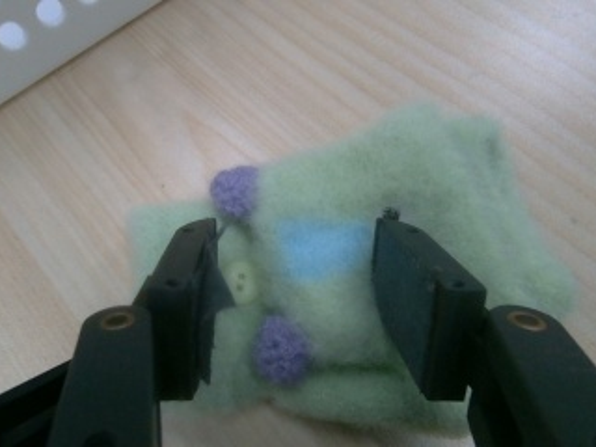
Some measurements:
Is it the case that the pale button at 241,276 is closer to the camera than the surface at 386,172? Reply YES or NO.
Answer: YES
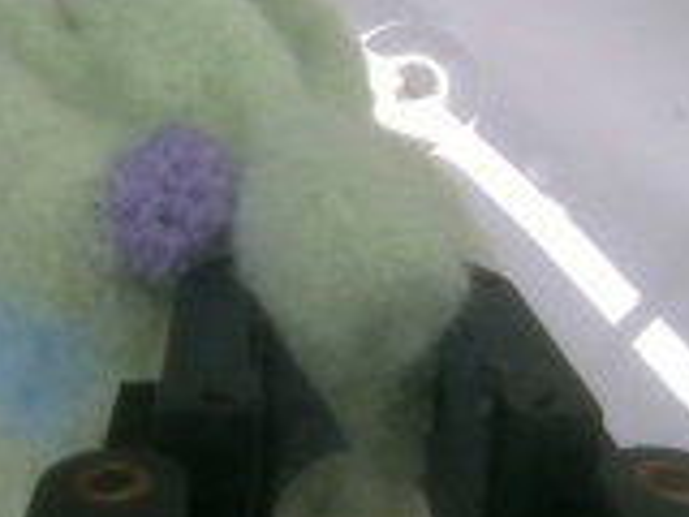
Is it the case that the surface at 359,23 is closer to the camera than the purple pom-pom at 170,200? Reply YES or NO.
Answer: NO
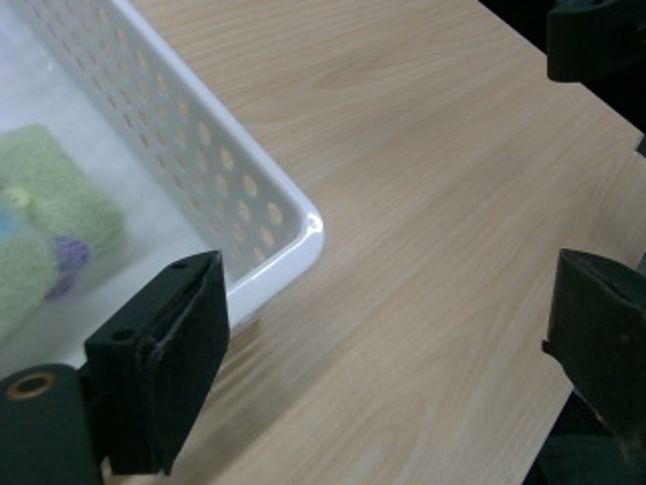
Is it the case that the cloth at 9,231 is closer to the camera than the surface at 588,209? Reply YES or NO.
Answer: YES
